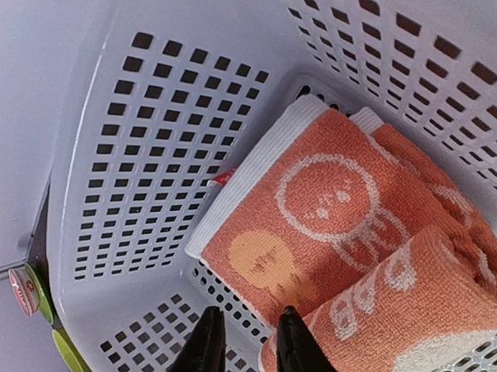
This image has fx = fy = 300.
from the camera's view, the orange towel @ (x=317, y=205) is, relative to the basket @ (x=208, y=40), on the right.
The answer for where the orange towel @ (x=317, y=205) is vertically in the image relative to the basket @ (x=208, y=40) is down.
